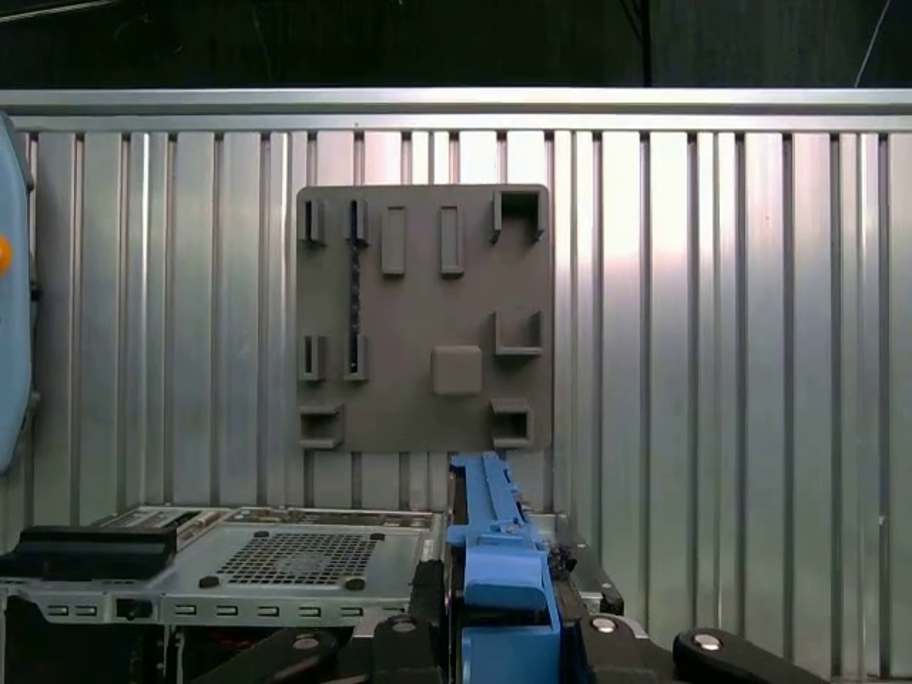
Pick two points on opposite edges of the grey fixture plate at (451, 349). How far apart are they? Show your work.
True size ≈ 21.3 cm
Edges: (424, 187), (424, 449)
Size in pixels = 449 - 187 = 262 px
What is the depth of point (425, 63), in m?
1.270
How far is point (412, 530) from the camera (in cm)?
40.7
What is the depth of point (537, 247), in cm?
45.8
